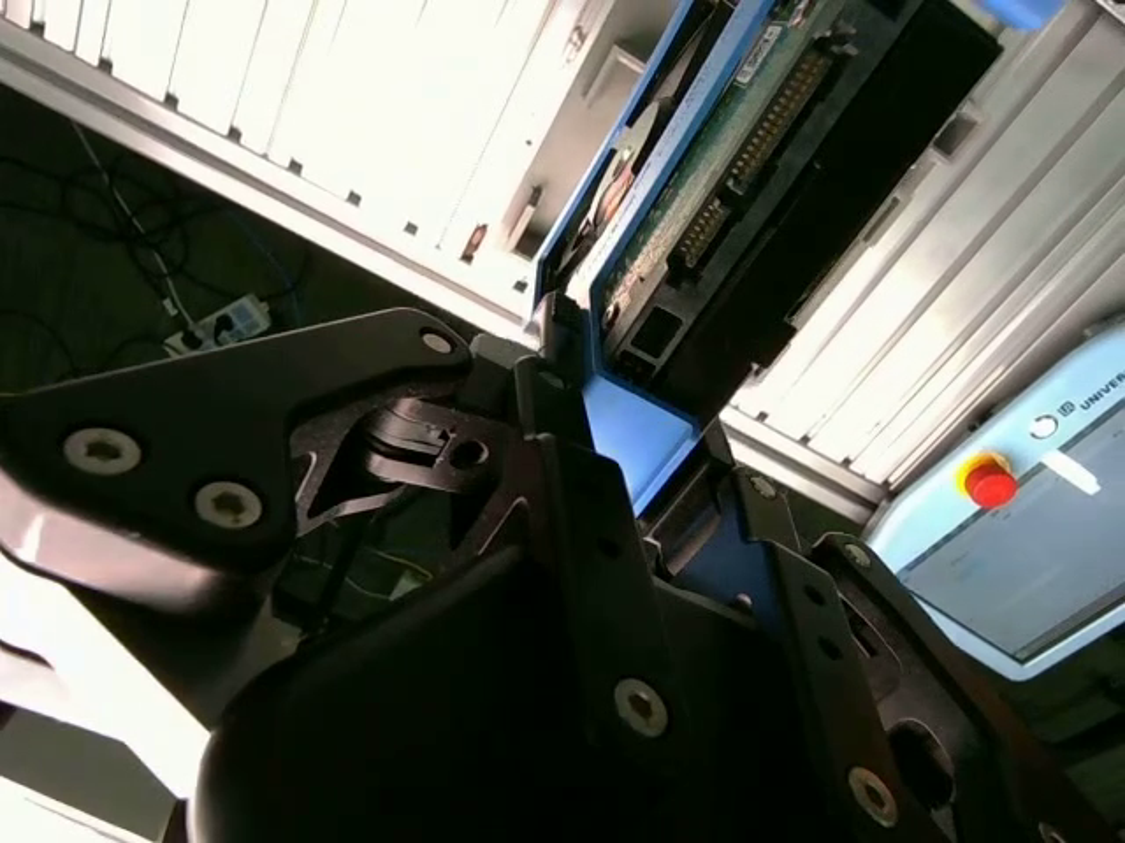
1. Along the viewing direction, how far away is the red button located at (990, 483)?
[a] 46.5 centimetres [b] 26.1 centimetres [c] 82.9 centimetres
[a] 46.5 centimetres
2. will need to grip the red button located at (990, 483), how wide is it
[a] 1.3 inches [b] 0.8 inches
[a] 1.3 inches
